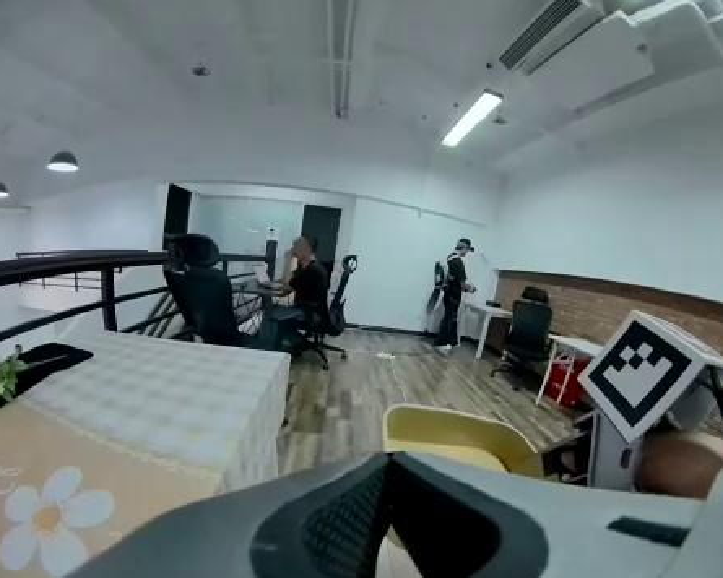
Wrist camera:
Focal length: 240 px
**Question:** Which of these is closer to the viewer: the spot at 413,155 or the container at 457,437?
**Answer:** the container at 457,437

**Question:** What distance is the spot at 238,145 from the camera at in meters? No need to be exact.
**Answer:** approximately 3.5 m

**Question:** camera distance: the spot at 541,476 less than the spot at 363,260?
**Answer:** yes

